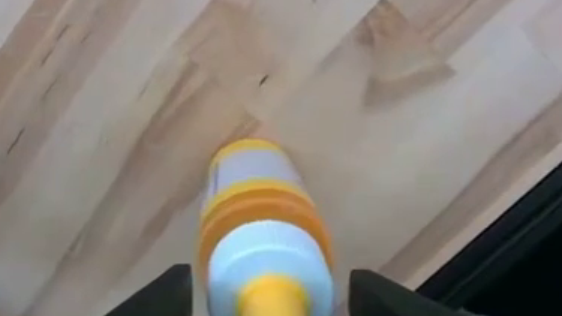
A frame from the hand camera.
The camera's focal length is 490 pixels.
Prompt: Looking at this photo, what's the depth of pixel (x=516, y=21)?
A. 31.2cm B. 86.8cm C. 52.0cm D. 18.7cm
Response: D

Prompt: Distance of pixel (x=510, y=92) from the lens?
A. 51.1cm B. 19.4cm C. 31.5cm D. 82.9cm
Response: B

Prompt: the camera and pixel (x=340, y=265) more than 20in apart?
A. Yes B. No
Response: B

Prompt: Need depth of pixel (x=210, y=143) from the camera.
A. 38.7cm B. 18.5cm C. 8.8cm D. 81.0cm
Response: B

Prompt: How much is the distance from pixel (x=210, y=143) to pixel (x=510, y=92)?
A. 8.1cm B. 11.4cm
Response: B

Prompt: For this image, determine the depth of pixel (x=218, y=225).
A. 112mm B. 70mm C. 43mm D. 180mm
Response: A

